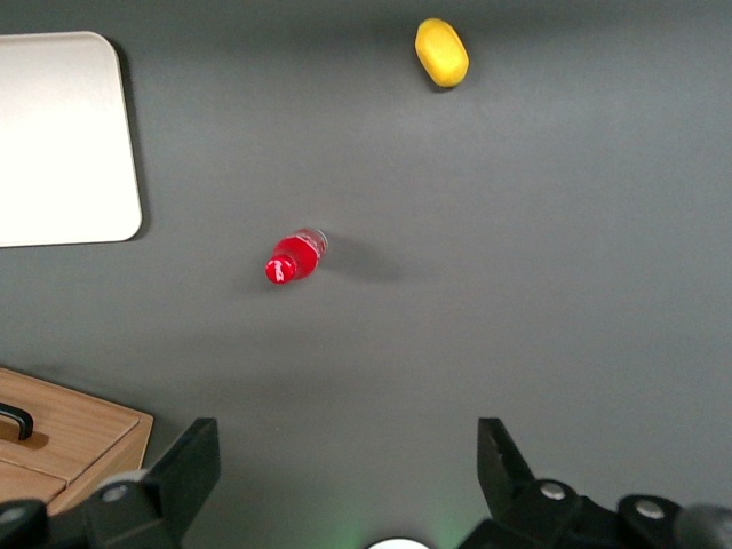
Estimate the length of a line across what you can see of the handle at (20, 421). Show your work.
Actual size ~ 4.8 cm
Endpoints: (6, 404), (30, 434)
Size in pixels = sqrt((30 - 6)**2 + (434 - 404)**2) = 38 px
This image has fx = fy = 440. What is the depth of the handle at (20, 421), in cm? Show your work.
Depth = focal length * actual size / size in pixels = 440 * 4.8 / 38 = 55.6 cm
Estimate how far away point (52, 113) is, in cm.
58.9
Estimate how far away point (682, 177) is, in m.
0.605
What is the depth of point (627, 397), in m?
0.667
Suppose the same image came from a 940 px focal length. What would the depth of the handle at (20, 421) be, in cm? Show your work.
Depth = focal length * actual size / size in pixels = 940 * 4.8 / 38 = 118.7 cm
